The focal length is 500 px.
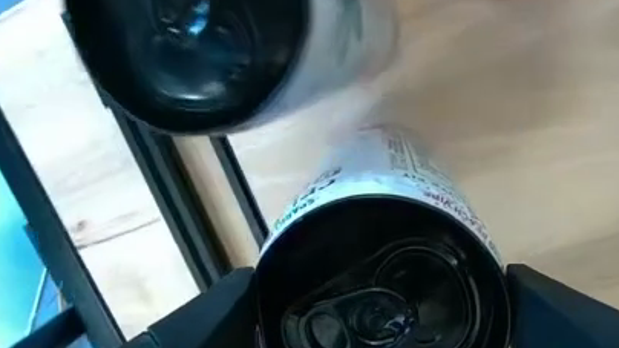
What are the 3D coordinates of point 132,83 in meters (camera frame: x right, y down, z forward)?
(-0.038, -0.019, 0.109)

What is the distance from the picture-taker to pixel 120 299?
1.238 ft

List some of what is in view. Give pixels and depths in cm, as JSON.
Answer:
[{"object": "white can", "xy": [382, 316], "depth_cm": 10.1}]

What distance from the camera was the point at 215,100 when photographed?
0.105 m

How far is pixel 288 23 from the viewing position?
0.321 ft

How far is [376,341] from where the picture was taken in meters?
0.101

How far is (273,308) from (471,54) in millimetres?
173

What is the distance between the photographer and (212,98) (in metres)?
0.106

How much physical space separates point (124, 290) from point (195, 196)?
0.356ft

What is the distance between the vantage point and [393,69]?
24.2 centimetres

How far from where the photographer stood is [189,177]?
32.6 cm

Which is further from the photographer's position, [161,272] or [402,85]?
[161,272]

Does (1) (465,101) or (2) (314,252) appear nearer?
(2) (314,252)

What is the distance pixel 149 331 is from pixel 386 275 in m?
0.048

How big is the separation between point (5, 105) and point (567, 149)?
14.21 inches

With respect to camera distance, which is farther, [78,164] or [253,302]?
[78,164]

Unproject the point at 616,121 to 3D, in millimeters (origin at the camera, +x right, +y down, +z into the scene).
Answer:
(141, -24, 221)

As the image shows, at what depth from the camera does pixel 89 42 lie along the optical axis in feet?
0.356
